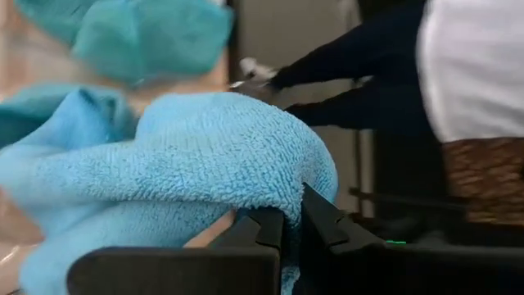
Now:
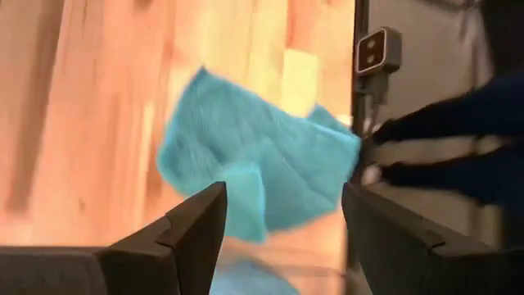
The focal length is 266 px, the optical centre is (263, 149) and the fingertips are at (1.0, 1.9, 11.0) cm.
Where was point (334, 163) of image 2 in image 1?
[208, 32]
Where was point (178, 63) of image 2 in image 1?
out of view
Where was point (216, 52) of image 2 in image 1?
out of view
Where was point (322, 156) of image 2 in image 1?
[196, 25]
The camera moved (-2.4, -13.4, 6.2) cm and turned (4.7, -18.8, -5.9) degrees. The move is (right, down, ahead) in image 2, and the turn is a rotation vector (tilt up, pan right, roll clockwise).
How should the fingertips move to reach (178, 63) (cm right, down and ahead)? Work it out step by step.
Same point in image 1: out of view, so can't triangulate
Depth by eye ≈ 28.0 cm
Right of the camera = (x - centre x) · depth / focal length = (178 - 263) · 28.0 / 266 = -8.9 cm
Down from the camera = (y - centre y) · depth / focal length = (63 - 149) · 28.0 / 266 = -9.1 cm
From the fingertips = (right, down, depth) - fingertips = (-8.9, -9.1, 28.0) - (1.0, 1.9, 11.0) = (-9.9, -11.0, 17.0) cm
Would closing now pinch that exact spot? no
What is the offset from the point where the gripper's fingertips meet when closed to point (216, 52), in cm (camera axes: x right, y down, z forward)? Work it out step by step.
Same point in image 1: out of view, so can't triangulate
Depth by eye ≈ 29.4 cm
Right of the camera ≈ -5.3 cm
Down from the camera ≈ -10.9 cm
From the fingertips = (right, down, depth) - fingertips = (-5.3, -10.9, 29.4) - (1.0, 1.9, 11.0) = (-6.3, -12.8, 18.4) cm
Would closing now pinch that exact spot? no
